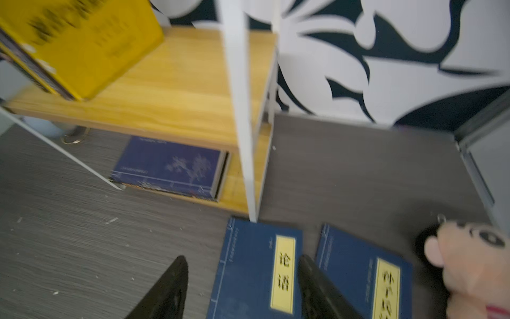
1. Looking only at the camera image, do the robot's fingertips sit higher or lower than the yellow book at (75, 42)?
lower
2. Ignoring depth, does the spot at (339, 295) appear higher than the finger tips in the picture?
no
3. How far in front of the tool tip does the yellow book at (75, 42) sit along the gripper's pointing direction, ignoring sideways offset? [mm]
151
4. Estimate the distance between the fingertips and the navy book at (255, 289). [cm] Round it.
21
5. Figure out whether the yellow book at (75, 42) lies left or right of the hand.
left
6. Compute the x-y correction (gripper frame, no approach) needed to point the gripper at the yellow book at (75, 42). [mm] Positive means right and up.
-166, 107
